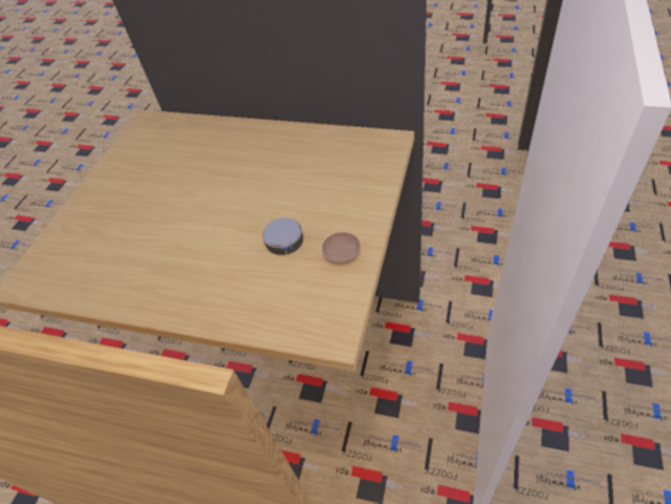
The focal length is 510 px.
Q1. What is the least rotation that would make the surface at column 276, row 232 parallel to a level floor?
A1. 0 degrees

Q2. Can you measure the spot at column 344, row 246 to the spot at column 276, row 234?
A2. 14.7 cm

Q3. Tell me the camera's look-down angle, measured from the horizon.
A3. 50 degrees

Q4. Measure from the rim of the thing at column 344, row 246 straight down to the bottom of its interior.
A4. 1.5 cm

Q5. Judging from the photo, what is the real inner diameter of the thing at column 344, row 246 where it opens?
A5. 7.7 cm

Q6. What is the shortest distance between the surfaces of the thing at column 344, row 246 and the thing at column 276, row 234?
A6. 4.9 cm

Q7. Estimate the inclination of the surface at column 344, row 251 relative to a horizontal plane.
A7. 0 degrees

